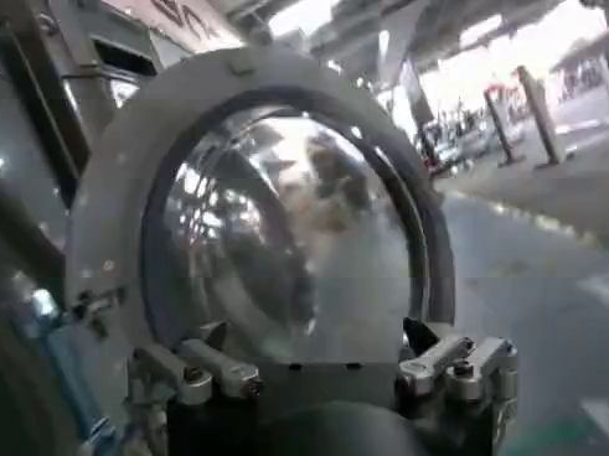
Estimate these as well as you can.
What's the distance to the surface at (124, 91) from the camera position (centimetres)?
Maybe 59.4 cm.

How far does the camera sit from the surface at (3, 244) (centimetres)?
31.3 cm, roughly.

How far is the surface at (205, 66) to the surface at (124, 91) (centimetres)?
Close to 19.4 cm.

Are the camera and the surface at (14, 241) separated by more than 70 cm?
No.

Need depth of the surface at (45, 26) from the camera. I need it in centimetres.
48.9 cm, roughly.

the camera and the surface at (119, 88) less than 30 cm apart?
No.

